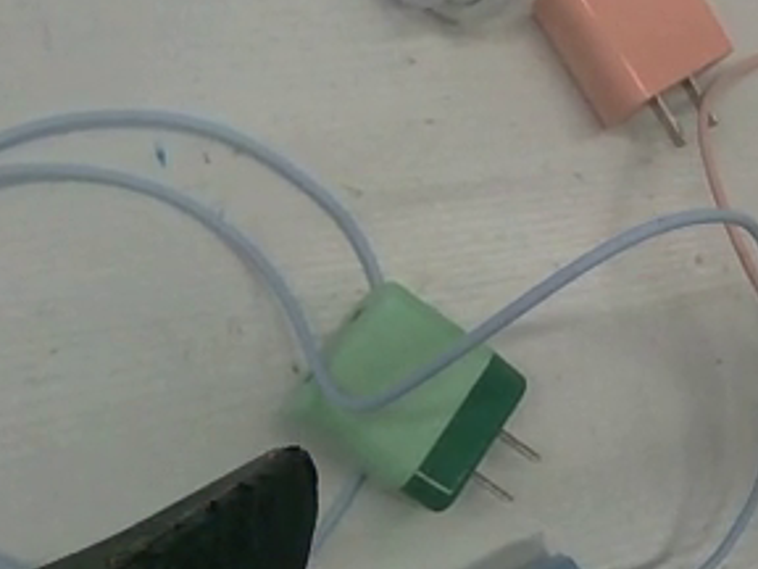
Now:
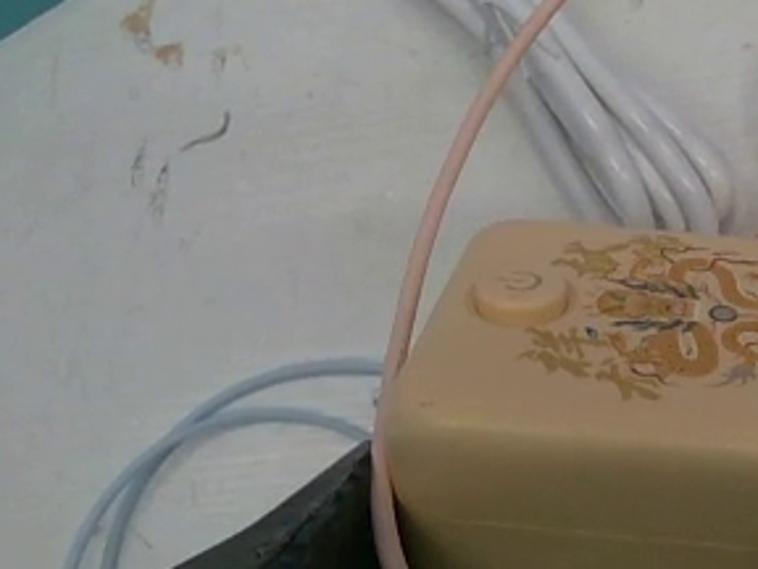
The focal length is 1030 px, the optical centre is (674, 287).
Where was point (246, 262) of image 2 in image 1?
out of view
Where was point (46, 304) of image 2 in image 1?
out of view
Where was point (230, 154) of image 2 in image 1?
out of view
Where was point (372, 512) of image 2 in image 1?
on the gripper
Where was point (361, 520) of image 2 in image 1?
on the gripper
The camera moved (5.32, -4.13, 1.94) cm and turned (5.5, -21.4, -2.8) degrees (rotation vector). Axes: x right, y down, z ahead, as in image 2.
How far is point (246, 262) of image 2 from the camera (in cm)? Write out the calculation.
Same point in image 1: out of view, so can't triangulate
Depth: about 27.8 cm
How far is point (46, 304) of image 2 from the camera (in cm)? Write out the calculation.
Same point in image 1: out of view, so can't triangulate
Depth: about 27.4 cm
